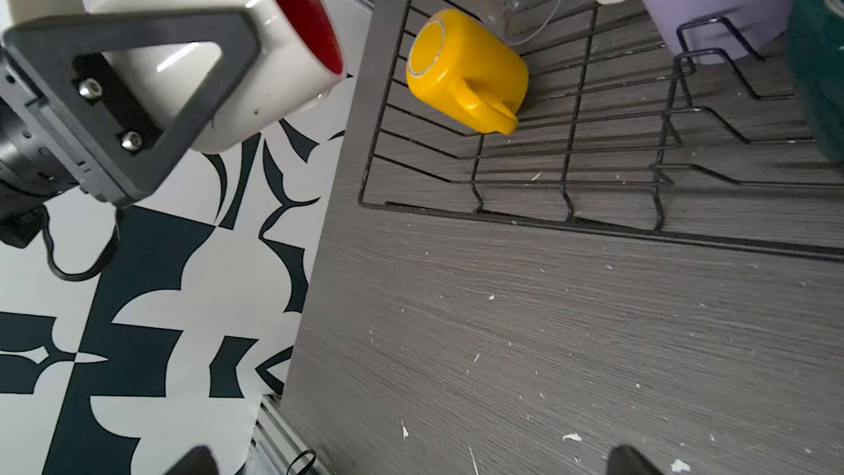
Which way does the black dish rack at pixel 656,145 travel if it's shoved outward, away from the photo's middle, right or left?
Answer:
Right
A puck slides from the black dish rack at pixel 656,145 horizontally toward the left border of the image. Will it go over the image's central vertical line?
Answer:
Yes
